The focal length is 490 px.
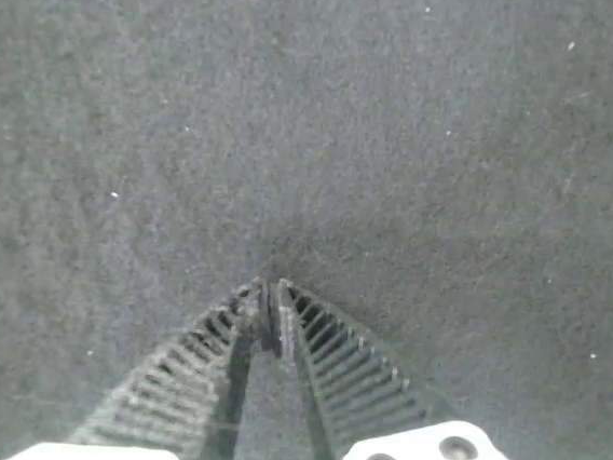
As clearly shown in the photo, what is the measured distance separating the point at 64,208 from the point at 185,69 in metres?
0.056

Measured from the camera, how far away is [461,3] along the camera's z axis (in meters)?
0.138

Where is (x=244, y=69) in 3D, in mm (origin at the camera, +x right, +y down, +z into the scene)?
(-18, -46, 141)

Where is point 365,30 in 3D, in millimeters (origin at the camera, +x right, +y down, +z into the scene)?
(17, -56, 139)

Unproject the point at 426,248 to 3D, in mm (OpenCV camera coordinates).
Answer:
(37, 6, 151)

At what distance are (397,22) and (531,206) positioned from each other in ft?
0.221

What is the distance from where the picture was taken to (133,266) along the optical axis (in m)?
0.153

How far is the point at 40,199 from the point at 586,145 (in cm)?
16.4

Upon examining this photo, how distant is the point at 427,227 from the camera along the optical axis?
15.0 cm

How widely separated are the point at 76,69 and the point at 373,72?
0.085 m

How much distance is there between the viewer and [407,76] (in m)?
0.141

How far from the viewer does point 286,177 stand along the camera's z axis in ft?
0.484

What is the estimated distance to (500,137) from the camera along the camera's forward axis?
0.474 feet

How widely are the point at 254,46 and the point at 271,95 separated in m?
0.014

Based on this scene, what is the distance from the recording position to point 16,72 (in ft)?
0.453

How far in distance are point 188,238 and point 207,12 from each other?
65 mm

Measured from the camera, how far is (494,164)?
5.75 inches

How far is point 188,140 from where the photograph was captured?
14.5cm
